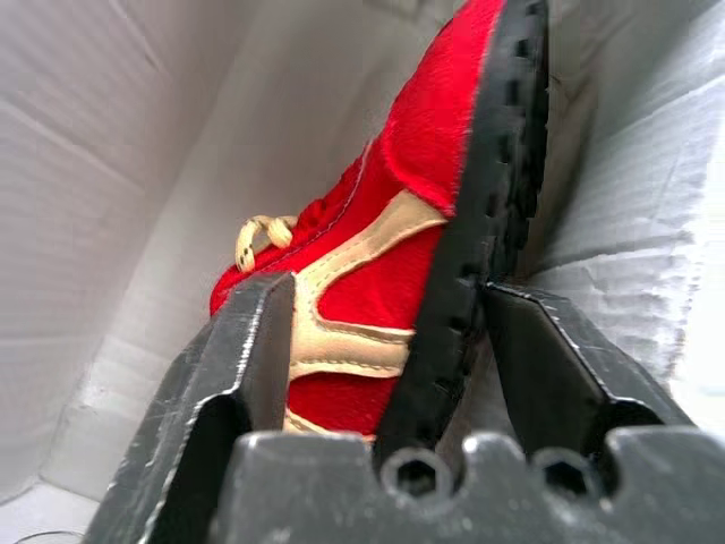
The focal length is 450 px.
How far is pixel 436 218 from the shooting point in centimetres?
10.0

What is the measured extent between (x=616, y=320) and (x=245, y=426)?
79mm

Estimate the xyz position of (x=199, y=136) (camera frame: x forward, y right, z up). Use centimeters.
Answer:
(19.9, -7.1, 6.0)

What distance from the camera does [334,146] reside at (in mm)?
209

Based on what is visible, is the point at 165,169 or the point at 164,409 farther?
the point at 165,169

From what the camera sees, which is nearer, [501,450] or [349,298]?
[501,450]

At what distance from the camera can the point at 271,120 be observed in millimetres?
209

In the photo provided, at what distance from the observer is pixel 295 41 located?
0.20 m

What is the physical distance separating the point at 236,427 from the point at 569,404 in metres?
0.05

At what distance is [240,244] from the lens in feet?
0.52

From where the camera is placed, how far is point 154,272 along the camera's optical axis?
20.5 cm

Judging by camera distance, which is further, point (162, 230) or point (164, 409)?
point (162, 230)

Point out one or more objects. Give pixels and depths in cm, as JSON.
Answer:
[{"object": "shoes", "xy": [385, 249], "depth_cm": 10.5}]

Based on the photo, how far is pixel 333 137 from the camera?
0.21m

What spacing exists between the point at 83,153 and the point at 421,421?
142mm

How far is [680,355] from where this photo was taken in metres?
0.08

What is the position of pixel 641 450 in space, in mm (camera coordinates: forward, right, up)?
(57, 37, -23)
